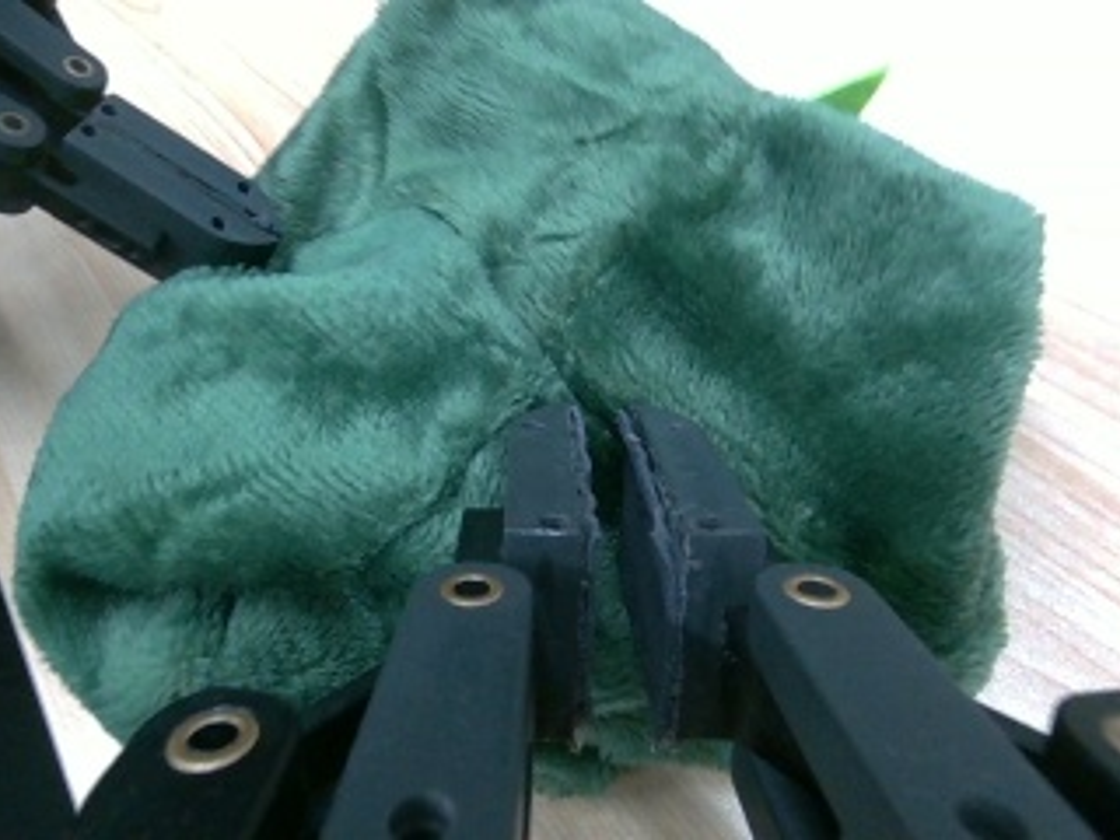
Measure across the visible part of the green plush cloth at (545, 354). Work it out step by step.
Physical span ~ 13.0 cm
Opposite edges: (85, 377), (1036, 330)
Span in pixels = sqrt((1036 - 85)**2 + (377 - 330)**2) = 952 px
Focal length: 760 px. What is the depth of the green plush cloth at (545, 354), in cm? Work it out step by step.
Distance = focal length * physical span / span in pixels = 760 * 13.0 / 952 = 10.4 cm
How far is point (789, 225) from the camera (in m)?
0.112
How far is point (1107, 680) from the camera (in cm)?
11.6
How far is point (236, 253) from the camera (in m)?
0.150
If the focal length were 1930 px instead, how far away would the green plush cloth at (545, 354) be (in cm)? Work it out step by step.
Distance = focal length * physical span / span in pixels = 1930 * 13.0 / 952 = 26.4 cm
